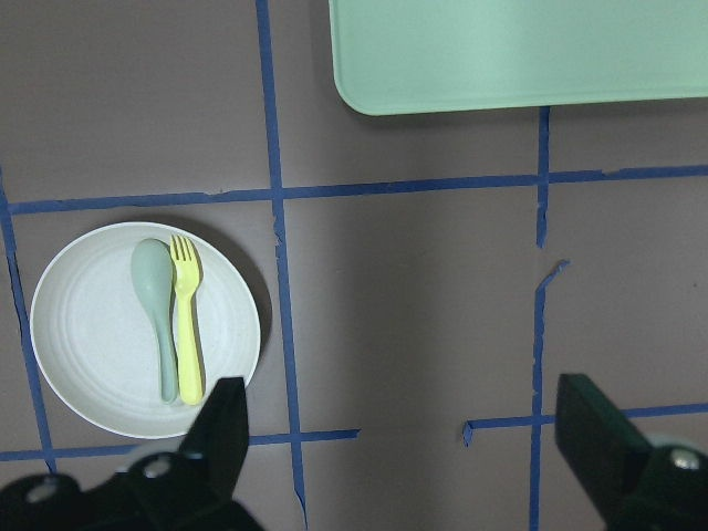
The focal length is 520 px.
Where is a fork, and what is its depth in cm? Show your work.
Position in the image: (189, 333)
Opposite edges: (184, 236), (194, 405)
Size in pixels = √((194 − 184)² + (405 − 236)²) = 169 px
True size ≈ 16.0 cm
Depth = focal length × true size / size in pixels = 520 × 16.0 / 169 = 49.2 cm
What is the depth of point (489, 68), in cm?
44.4
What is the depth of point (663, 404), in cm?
51.9
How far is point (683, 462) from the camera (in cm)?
9.7
